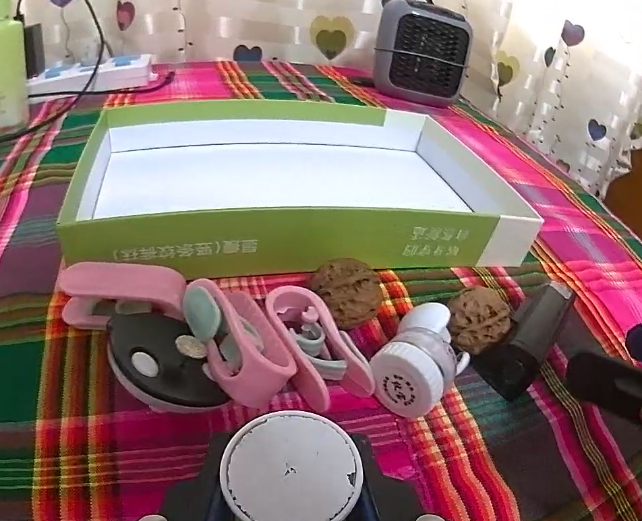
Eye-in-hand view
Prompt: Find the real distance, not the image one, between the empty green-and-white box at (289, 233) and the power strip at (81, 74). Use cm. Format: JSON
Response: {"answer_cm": 36.8}

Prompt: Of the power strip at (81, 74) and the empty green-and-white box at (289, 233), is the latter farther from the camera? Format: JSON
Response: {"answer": false}

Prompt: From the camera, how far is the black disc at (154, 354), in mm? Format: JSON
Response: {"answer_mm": 115}

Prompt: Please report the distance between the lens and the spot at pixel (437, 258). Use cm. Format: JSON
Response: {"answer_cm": 20.6}

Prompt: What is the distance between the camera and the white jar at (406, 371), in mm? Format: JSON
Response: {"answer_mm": 127}

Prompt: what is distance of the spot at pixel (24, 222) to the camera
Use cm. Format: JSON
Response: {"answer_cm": 19.1}

